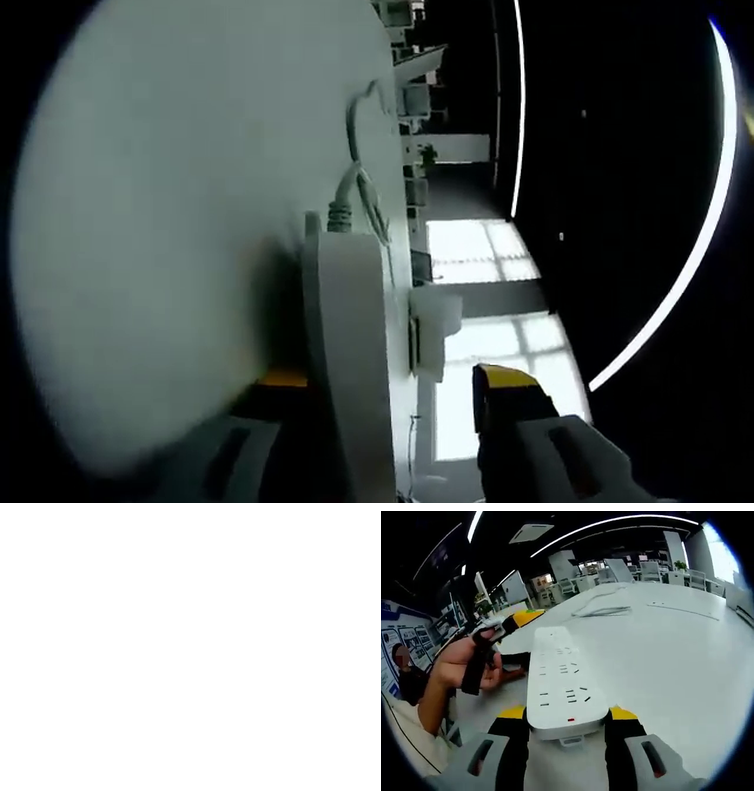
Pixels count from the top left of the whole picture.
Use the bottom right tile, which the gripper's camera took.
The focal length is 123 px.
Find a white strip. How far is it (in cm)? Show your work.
Location: (563, 680)
Opposite edges: (528, 684), (595, 680)
Size in the image = √((595 - 528)² + (684 - 680)²) = 67 px
Real size ≈ 6.7 cm
Distance = focal length × real size / size in the image = 123 × 6.7 / 67 = 12.3 cm
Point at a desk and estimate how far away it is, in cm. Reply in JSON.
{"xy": [672, 656], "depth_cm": 14.1}
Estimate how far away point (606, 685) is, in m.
0.150
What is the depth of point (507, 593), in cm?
241.8
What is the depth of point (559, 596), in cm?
399.5
